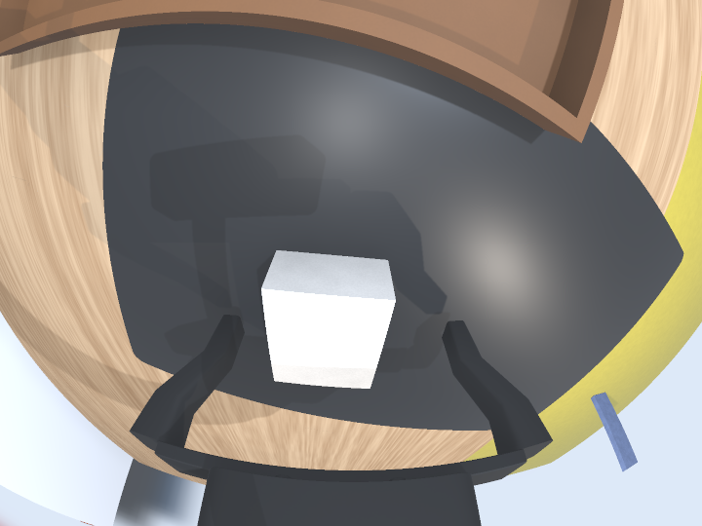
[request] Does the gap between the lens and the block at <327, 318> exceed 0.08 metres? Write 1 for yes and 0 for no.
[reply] 1
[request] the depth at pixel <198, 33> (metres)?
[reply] I'd say 0.074 metres.
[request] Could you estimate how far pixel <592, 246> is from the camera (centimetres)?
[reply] Its depth is about 12.7 centimetres.
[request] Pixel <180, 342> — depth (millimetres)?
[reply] About 169 millimetres from the camera.
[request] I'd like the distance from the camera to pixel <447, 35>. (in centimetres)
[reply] About 7.5 centimetres from the camera.
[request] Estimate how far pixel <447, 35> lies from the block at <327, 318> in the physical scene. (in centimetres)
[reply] It's about 11.8 centimetres.
